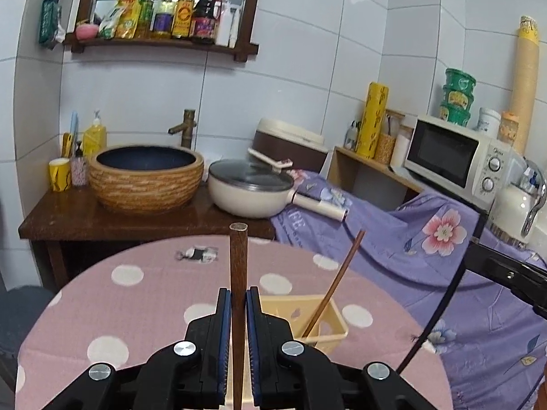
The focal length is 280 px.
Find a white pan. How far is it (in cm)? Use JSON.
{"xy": [244, 188], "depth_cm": 79.8}
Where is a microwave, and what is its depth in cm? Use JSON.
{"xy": [466, 163], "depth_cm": 71.2}
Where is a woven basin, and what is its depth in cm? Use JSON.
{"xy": [133, 178], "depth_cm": 69.5}
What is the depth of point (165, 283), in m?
0.55
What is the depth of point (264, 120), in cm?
103.0
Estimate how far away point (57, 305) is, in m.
0.43
